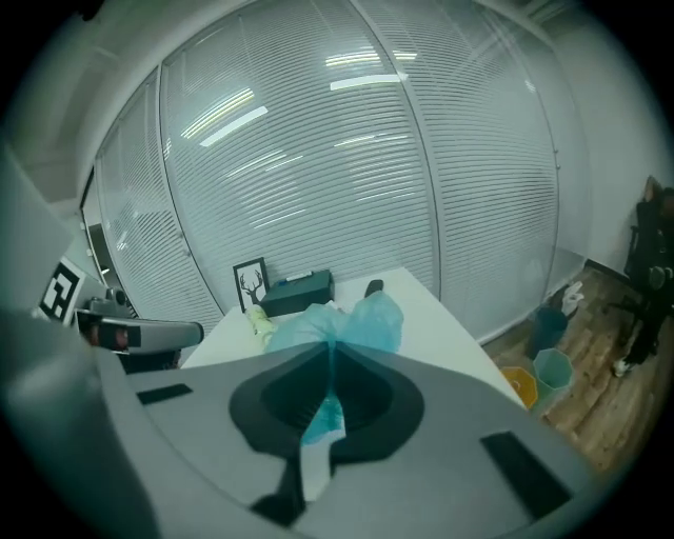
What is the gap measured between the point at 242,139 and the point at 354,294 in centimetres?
73.1

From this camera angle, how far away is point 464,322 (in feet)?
2.428

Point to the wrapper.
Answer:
(353, 322)

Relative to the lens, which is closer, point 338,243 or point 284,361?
point 284,361

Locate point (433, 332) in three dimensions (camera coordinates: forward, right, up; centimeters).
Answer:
(33.2, 23.0, -15.6)

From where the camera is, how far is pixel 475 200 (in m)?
0.517

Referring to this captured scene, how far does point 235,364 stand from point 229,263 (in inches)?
28.13

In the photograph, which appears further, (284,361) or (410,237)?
(410,237)

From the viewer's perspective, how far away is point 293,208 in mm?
559

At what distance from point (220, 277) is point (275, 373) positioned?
78.4 cm

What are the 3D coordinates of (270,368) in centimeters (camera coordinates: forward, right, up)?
(6.3, -3.1, -4.7)

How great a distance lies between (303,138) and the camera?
0.468 metres

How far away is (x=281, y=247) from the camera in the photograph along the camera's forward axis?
23.93 inches

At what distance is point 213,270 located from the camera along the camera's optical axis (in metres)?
0.637

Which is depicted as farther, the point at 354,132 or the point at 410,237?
the point at 410,237

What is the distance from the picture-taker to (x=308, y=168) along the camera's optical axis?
0.509 metres

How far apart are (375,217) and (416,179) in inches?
8.58

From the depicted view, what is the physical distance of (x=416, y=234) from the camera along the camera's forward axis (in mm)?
588
